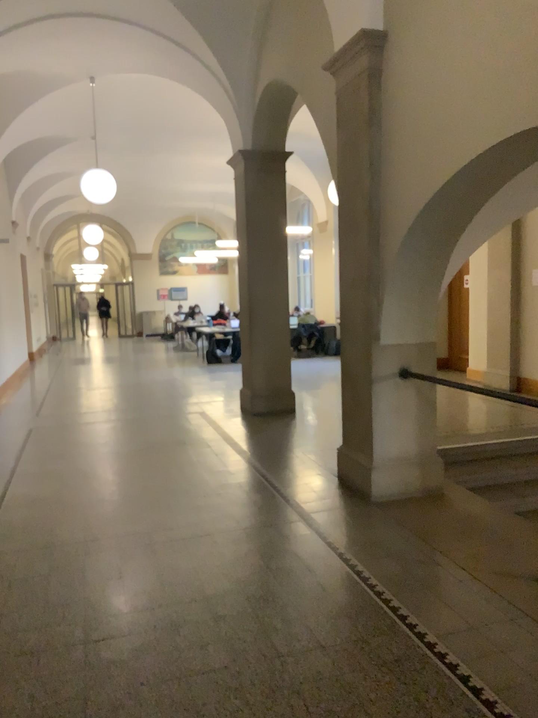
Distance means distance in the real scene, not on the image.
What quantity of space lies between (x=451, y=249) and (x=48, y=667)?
345cm

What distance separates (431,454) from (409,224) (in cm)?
176

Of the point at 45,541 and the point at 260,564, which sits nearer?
the point at 260,564

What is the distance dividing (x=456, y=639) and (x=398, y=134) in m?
3.02

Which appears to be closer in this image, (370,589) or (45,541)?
(370,589)

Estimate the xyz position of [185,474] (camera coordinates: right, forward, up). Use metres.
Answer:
(-0.69, 4.99, -1.02)

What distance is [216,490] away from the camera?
462cm

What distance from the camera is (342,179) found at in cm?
446

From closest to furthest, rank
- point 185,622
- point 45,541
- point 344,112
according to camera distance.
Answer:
point 185,622 → point 45,541 → point 344,112

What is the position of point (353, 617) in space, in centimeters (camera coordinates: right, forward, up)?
(40, 283, -125)

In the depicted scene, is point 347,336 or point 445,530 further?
point 347,336

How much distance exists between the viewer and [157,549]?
11.8 ft

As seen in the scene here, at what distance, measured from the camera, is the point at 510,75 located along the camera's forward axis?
2.93 meters

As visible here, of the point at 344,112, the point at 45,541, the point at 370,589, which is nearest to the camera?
the point at 370,589

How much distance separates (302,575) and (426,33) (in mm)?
3231

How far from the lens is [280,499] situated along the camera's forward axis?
14.6 feet

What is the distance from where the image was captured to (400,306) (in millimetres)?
4312

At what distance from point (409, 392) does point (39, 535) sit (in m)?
2.72

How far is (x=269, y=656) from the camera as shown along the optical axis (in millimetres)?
2547

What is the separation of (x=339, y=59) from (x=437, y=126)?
1.19 m

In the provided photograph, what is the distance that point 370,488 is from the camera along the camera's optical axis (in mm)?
4402

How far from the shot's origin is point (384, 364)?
14.5 ft

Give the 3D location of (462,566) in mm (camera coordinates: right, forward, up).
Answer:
(1062, 3279, -1175)
